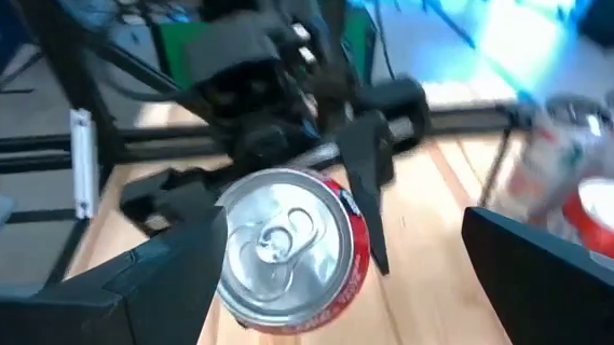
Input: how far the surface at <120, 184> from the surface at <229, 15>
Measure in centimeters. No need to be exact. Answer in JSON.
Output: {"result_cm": 42}
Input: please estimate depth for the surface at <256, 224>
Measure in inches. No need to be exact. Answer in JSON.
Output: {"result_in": 5}
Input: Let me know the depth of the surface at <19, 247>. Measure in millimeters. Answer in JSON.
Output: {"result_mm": 467}
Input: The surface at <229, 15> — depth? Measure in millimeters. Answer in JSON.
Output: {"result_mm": 218}
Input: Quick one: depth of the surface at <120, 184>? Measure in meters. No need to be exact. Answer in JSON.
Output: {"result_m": 0.54}
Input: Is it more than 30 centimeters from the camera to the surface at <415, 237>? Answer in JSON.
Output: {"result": true}
